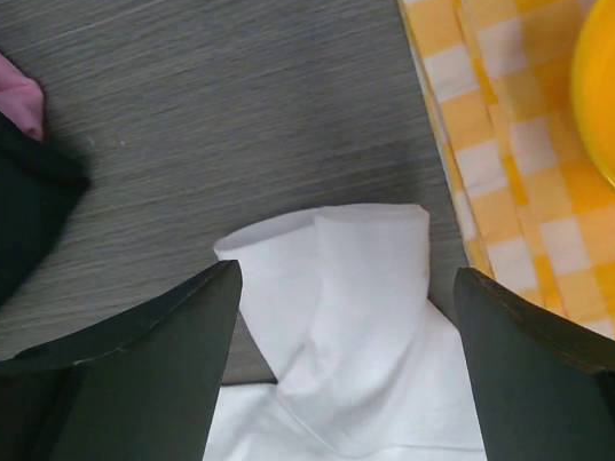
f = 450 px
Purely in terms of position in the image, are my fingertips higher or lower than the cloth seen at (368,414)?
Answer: higher
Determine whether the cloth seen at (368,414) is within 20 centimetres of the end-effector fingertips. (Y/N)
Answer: Y
